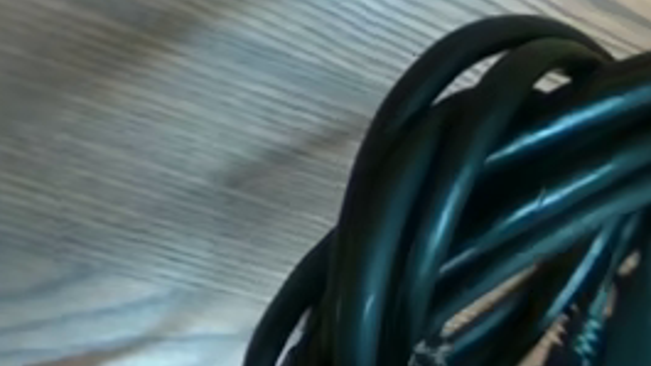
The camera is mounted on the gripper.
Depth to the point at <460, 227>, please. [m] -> 0.104 meters
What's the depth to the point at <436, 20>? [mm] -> 280 millimeters
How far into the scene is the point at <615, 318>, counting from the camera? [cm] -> 15.1 centimeters
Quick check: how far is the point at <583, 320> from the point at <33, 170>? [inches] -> 7.3 inches
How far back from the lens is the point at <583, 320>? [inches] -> 5.9 inches
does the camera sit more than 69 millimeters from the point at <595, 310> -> yep
